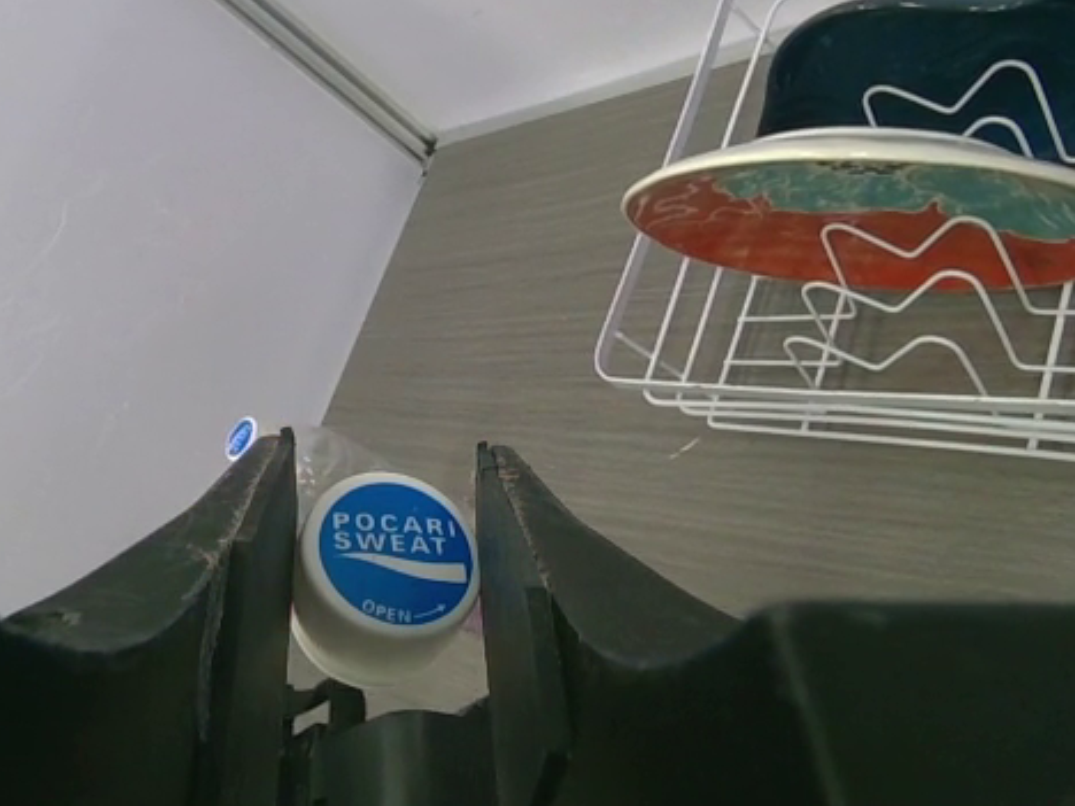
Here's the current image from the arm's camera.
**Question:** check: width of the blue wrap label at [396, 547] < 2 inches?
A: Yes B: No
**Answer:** A

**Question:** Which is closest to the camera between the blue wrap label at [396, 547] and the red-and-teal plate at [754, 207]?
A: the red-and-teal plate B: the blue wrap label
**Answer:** B

